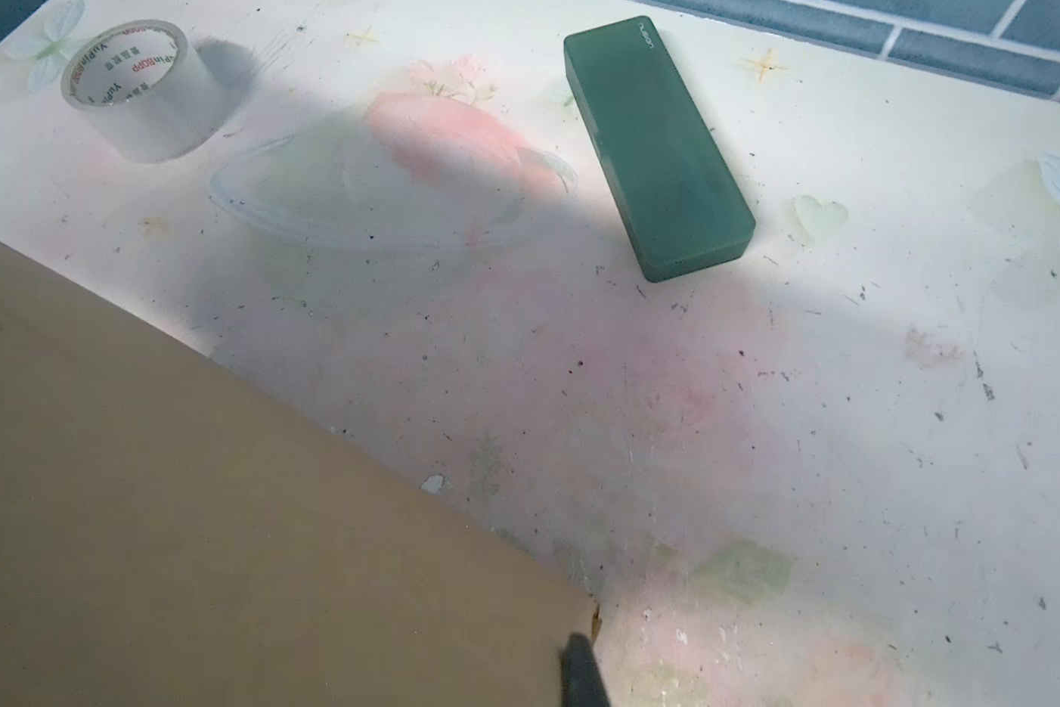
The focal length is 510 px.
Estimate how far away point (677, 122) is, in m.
0.344
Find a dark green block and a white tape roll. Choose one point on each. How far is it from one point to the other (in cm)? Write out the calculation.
Dark green block: pixel (685, 212), depth ~ 31.7 cm
White tape roll: pixel (141, 118), depth ~ 36.8 cm
Offset across the image ~ 38.7 cm
Depth offset = 36.8 - 31.7 = 5.1 cm
Straight-line distance = sqrt(offset across the image**2 + depth offset**2) = sqrt(38.7**2 + 5.1**2) = 39.0 cm
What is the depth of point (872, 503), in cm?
26.8
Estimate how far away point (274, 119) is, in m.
0.408
